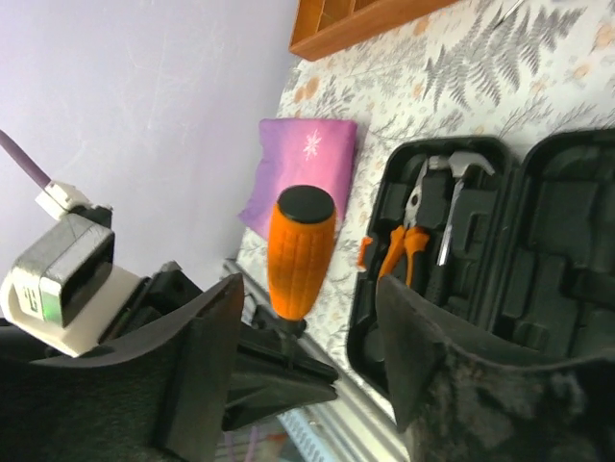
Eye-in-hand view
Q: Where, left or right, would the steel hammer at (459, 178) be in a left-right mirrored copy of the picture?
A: left
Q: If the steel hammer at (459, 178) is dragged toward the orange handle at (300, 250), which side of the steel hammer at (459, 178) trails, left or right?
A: right
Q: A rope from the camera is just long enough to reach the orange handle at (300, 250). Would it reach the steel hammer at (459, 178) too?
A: no
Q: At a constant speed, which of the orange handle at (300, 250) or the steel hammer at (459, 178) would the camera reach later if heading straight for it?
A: the steel hammer
